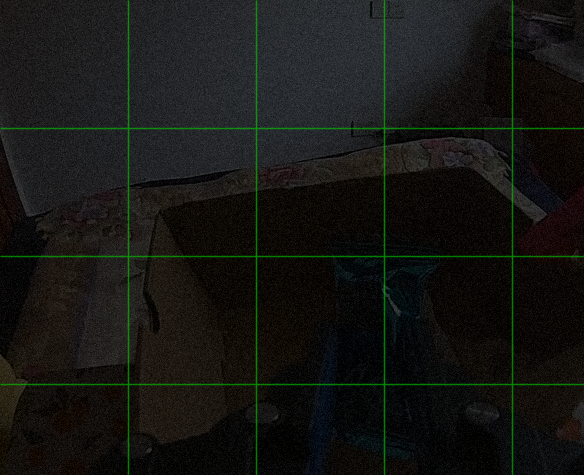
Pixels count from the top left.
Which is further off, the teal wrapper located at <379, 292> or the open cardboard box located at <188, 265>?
open cardboard box
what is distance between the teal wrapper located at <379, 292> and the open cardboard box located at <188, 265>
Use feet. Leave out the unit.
1.0
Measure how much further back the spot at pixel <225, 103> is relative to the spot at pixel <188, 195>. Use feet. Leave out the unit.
2.3
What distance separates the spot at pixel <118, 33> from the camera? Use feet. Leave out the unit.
5.2
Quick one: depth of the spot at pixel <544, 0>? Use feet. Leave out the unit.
5.7
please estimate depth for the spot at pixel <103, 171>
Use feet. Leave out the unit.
6.3
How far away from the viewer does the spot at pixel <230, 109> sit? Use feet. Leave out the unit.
6.1
